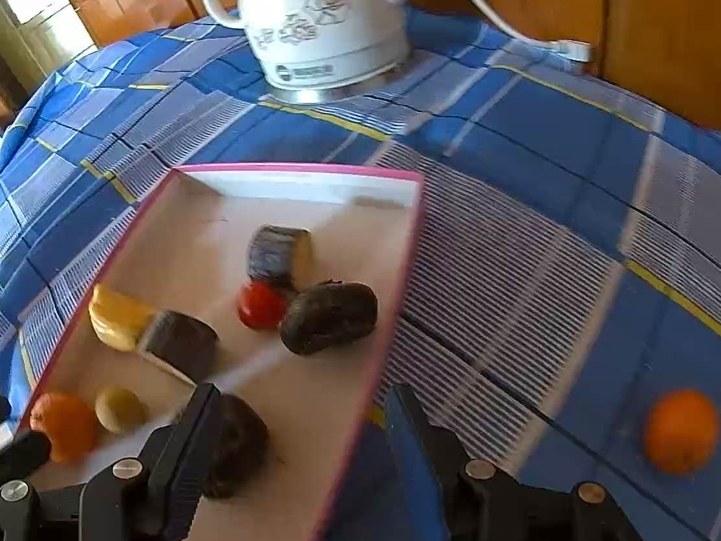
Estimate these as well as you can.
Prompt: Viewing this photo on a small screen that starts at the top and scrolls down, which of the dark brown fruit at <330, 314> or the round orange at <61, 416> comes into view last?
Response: the round orange

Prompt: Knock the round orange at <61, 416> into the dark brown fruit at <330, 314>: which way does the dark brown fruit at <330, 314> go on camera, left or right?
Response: right

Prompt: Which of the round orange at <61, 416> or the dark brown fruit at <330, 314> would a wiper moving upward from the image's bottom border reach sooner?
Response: the round orange

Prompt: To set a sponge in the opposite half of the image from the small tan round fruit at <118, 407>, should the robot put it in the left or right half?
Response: right

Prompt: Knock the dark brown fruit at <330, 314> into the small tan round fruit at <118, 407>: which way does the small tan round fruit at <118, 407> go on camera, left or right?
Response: left

